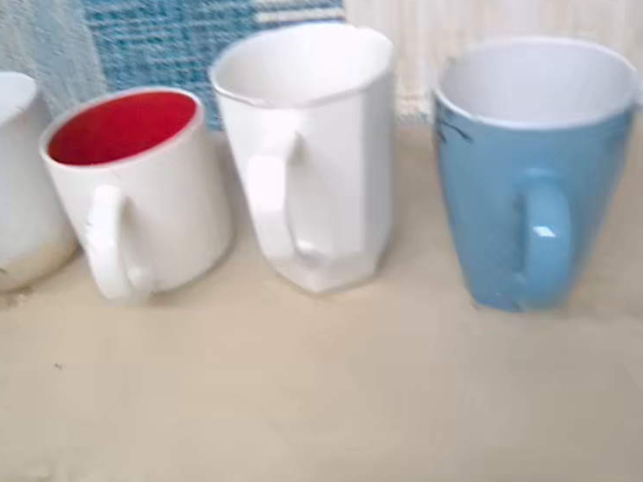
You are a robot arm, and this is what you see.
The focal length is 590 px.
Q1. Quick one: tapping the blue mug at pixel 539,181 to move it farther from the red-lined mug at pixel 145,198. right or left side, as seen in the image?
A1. Left

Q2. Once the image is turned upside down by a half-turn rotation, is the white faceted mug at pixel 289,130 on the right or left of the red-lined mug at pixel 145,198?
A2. Left

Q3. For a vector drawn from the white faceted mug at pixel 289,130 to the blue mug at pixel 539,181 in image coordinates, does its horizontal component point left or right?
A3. Right

